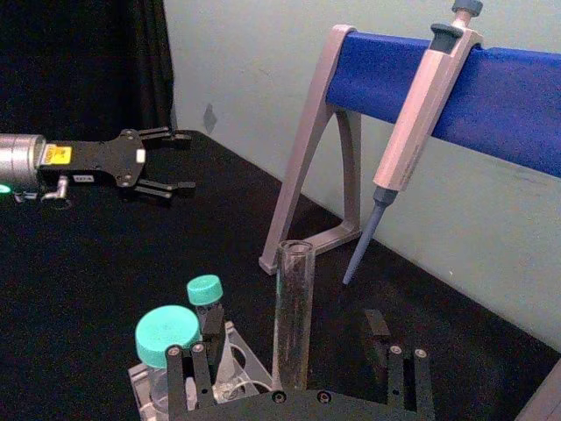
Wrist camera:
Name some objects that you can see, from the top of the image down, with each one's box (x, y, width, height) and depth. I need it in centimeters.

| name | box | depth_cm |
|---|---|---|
| pipette | [344, 0, 139, 285] | 23.0 |
| clear bottle turquoise cap | [187, 275, 37, 31] | 21.6 |
| clear bottle turquoise cap | [135, 305, 65, 63] | 18.9 |

